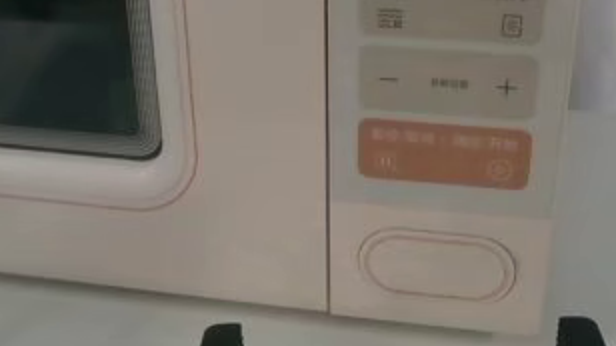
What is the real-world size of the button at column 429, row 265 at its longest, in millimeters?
58 mm
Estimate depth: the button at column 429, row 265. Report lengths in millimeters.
290 mm
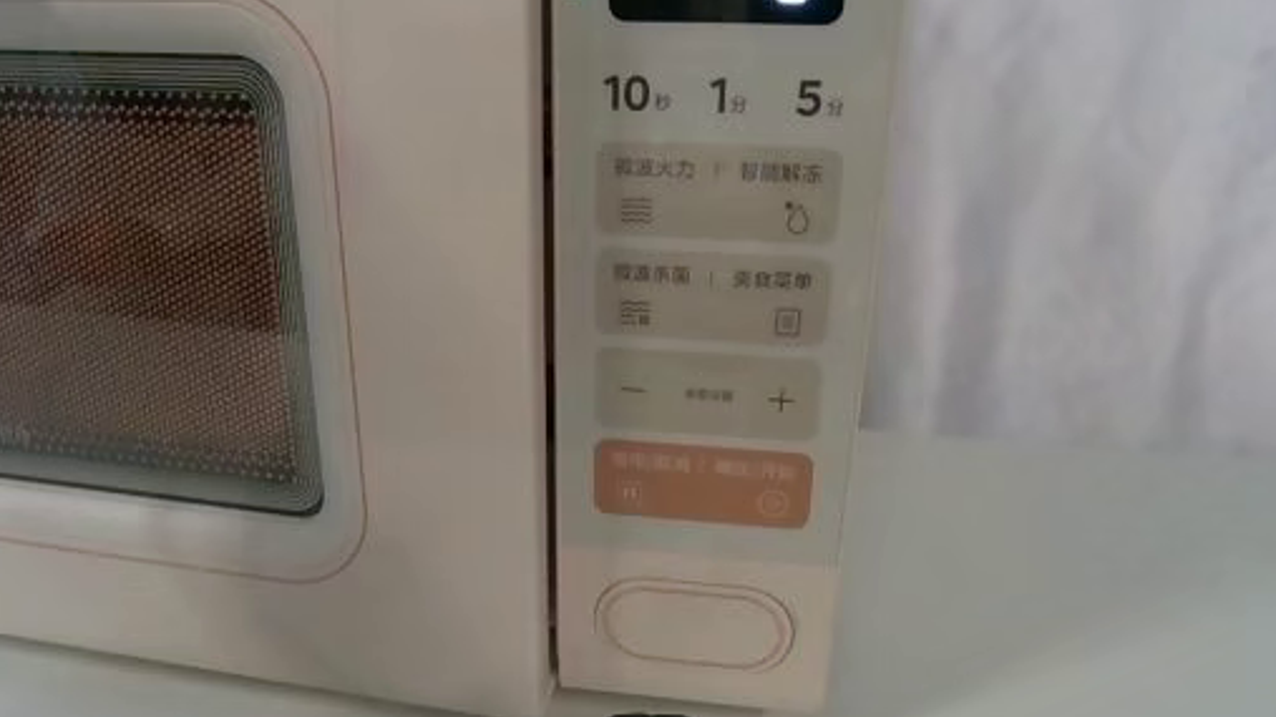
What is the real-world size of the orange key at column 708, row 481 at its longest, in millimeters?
59 mm
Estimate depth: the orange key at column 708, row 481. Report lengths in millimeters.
270 mm
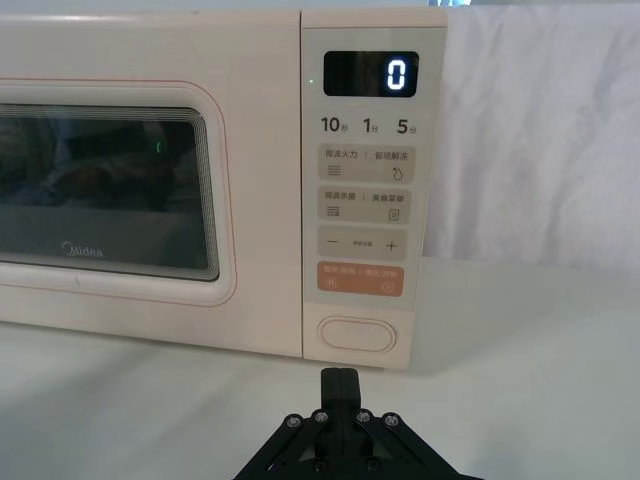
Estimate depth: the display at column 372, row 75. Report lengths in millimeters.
220 mm
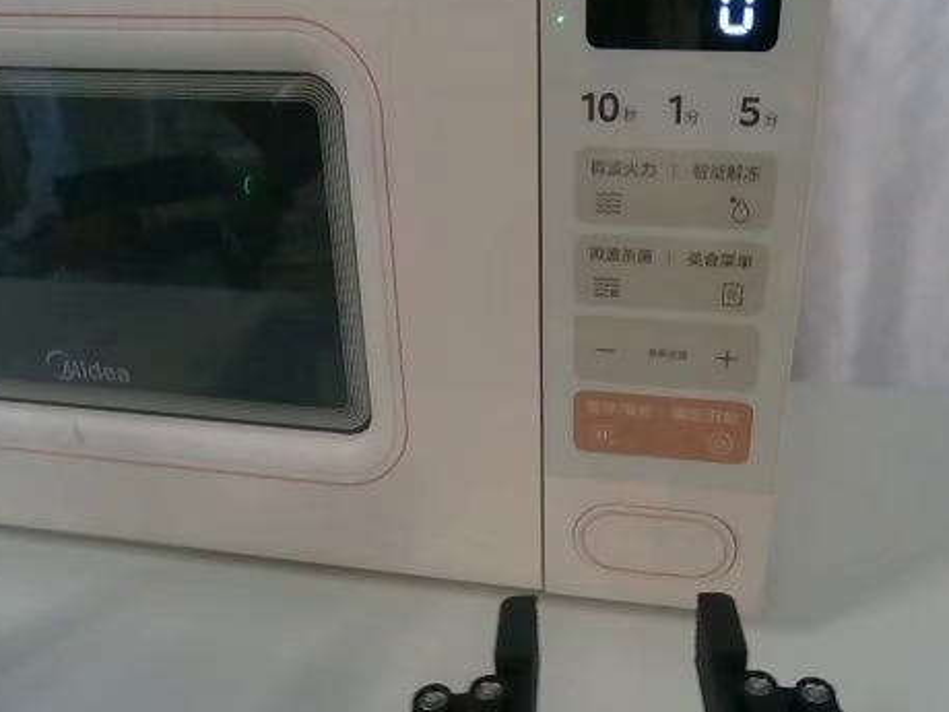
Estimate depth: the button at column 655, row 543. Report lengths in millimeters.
289 mm
